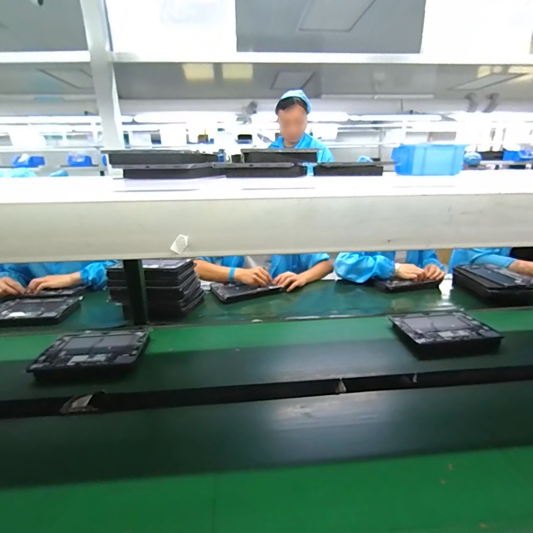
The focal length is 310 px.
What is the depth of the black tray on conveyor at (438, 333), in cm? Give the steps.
Endpoints: (399, 333), (500, 333)
Real size ~ 30.3 cm
Size in pixels = 500 - 399 = 101 px
Depth = focal length * real size / size in pixels = 310 * 30.3 / 101 = 93.0 cm
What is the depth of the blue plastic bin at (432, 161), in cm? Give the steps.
Endpoints: (391, 157), (463, 157)
Real size ~ 16.8 cm
Size in pixels = 463 - 391 = 72 px
Depth = focal length * real size / size in pixels = 310 * 16.8 / 72 = 72.3 cm
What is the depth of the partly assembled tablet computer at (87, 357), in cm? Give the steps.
Endpoints: (34, 359), (144, 350)
Real size ~ 29.9 cm
Size in pixels = sqrt((144 - 34)**2 + (359 - 350)**2) = 110 px
Depth = focal length * real size / size in pixels = 310 * 29.9 / 110 = 84.3 cm
